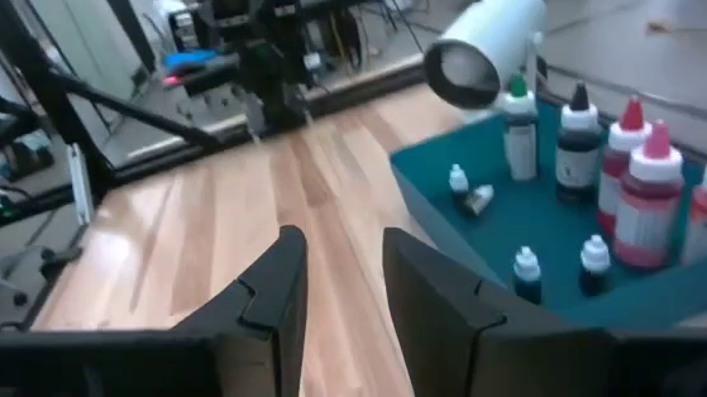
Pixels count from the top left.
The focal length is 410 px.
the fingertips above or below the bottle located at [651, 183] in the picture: below
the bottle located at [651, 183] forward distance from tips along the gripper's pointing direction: 0.176 m
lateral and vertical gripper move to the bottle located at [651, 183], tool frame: right by 0.237 m, down by 0.055 m
